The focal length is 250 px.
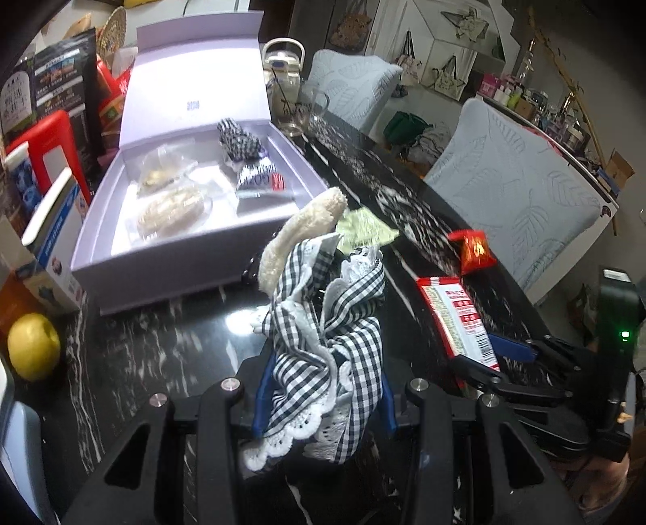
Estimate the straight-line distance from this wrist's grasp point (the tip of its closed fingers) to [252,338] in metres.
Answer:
0.066

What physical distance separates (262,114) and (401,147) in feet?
6.542

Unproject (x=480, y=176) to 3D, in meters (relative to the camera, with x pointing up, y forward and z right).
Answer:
(0.239, 0.489, 0.394)

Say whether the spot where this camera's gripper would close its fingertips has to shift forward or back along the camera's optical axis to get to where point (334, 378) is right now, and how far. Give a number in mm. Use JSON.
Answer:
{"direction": "back", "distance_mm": 52}

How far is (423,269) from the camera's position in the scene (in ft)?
0.824

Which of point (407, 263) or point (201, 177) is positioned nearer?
point (407, 263)

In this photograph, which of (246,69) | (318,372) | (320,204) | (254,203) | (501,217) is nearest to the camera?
(318,372)

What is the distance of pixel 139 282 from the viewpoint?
0.150 metres

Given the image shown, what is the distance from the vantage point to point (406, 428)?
0.205 feet

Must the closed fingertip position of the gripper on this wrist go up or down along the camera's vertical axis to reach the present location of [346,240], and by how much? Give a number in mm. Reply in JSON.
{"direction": "up", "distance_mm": 65}

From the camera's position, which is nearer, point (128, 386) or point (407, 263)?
point (128, 386)

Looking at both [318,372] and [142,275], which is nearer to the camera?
[318,372]

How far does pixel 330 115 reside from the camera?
56.9 cm

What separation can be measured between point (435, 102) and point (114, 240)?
8.126 ft

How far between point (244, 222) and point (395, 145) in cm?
219.1

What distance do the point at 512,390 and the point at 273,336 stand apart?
6.05 inches

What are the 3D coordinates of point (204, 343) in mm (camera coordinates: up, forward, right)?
(-52, 161, -86)

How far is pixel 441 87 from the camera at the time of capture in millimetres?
1679

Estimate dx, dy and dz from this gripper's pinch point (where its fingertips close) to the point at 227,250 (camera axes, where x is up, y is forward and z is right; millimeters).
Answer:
(51, 41, -69)

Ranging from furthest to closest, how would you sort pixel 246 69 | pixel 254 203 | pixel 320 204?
pixel 246 69 > pixel 254 203 > pixel 320 204

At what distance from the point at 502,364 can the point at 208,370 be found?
0.878 ft

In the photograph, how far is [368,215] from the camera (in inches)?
10.70

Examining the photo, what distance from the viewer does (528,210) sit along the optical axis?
408 mm

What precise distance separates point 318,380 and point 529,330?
30.4 cm

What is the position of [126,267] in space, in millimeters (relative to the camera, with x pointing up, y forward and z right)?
(4, 134, -137)

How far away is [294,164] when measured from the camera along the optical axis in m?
0.256

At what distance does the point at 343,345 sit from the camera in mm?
86
